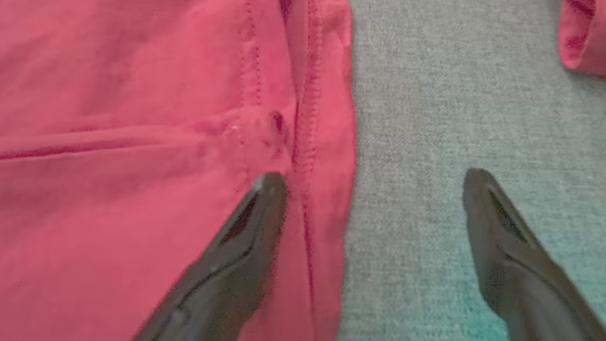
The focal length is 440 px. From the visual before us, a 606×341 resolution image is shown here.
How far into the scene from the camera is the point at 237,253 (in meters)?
0.086

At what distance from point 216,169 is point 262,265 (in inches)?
1.45

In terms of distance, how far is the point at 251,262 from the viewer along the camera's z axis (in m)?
0.087

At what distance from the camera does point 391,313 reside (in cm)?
10.2

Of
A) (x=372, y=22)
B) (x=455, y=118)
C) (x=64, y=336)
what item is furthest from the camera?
(x=372, y=22)

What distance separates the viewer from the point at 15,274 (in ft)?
0.368

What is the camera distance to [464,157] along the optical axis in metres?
0.121

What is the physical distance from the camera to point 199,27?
14.8cm

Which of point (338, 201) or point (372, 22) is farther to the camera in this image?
point (372, 22)

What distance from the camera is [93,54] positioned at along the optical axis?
0.468 feet

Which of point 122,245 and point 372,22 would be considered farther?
point 372,22

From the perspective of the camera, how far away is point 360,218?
114mm

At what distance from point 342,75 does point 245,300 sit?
75 mm

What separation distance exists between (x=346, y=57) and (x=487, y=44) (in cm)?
5.0

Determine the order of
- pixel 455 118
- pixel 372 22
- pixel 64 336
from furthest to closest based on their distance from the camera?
1. pixel 372 22
2. pixel 455 118
3. pixel 64 336

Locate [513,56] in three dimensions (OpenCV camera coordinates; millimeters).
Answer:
(71, -39, 140)

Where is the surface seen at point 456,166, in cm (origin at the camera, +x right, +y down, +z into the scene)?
(4.3, -0.1, 12.0)

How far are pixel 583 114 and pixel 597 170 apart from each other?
2.0cm

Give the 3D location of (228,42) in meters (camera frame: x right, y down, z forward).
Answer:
(-0.023, -0.040, 0.142)

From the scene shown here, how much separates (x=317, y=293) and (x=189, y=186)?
0.043 m

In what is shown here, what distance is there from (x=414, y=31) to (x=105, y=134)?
10.1cm

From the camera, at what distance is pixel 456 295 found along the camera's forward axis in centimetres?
10.3

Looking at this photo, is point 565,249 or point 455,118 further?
point 455,118
